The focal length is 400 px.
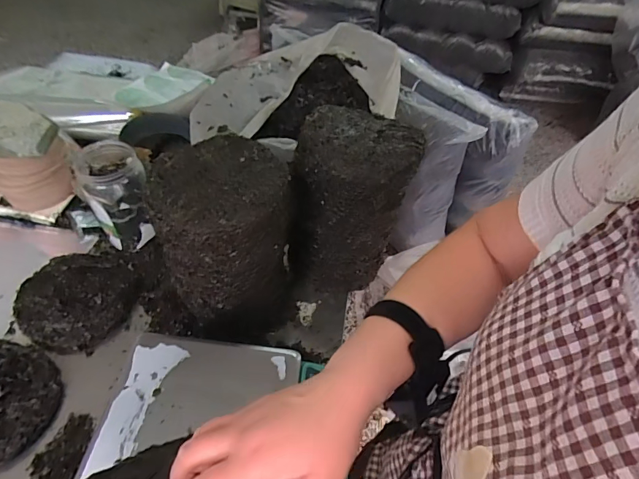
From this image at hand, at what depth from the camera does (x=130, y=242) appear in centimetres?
84.9

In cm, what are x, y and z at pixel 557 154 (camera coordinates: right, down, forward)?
(137.9, -49.3, 231.7)

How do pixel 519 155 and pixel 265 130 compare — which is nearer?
pixel 265 130

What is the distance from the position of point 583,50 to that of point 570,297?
2741 millimetres

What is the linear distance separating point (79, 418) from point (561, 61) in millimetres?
2729

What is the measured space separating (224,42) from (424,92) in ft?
5.98

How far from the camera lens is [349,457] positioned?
0.972 ft

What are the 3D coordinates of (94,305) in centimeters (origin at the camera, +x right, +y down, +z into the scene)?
(-42.6, 12.5, 75.6)

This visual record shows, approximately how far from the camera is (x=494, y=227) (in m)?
0.38

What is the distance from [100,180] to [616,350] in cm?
79.2

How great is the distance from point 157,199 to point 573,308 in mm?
530

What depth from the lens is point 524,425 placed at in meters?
0.20

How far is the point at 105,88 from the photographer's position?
4.317 ft

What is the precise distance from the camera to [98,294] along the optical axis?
0.77 metres

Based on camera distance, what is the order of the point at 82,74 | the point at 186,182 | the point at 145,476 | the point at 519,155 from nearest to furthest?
the point at 145,476, the point at 186,182, the point at 519,155, the point at 82,74

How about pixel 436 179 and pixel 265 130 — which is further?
pixel 436 179

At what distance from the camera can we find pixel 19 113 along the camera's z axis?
2.702 feet

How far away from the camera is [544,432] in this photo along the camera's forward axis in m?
0.18

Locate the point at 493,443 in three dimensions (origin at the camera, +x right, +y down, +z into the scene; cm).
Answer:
(9.0, 10.5, 20.6)

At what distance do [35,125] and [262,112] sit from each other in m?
0.50

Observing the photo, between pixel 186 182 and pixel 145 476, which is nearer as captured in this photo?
pixel 145 476

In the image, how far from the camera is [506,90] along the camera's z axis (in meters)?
2.53

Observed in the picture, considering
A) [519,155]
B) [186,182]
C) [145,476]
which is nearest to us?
[145,476]
